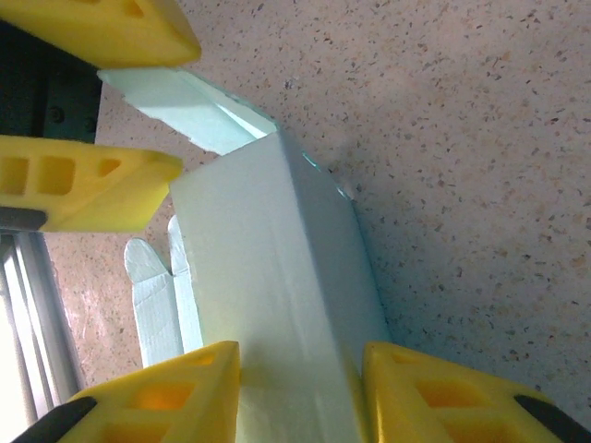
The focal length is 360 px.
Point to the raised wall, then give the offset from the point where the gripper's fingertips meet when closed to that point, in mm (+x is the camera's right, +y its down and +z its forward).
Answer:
[277, 294], offset (-6, -17, -2)

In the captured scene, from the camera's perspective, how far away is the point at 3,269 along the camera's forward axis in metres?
0.395

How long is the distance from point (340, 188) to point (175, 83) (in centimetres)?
10.2

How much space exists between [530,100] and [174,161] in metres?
0.149

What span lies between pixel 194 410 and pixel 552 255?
0.149 meters

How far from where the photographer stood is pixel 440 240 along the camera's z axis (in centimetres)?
16.8

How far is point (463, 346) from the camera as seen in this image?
15.9cm

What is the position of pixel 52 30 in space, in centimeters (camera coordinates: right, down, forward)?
(-7.3, -5.8, 10.6)

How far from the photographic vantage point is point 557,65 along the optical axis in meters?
0.151

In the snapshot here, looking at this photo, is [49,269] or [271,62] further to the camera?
[49,269]

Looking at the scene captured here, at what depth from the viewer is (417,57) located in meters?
0.181

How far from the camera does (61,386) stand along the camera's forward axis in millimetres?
320

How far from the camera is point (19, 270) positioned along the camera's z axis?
1.236ft

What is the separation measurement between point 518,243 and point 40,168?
0.175 metres

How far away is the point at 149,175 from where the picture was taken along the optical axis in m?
0.103

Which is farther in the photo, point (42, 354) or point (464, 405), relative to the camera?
point (42, 354)

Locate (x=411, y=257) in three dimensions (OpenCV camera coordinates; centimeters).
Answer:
(5.5, 1.5, 17.4)

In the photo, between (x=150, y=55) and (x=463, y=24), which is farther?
(x=463, y=24)
